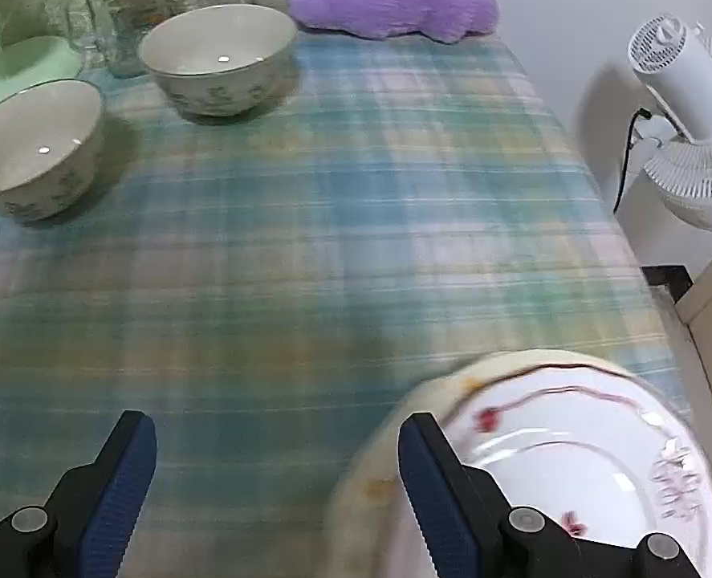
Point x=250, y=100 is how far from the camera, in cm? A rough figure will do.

35 centimeters.

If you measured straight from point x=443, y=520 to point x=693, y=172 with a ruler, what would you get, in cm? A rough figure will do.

63 centimeters.

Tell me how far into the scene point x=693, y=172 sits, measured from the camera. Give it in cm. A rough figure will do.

51 centimeters.

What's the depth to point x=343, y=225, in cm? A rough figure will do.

32 centimeters.

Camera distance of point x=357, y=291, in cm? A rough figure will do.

30 centimeters.

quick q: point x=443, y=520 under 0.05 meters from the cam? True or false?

False.

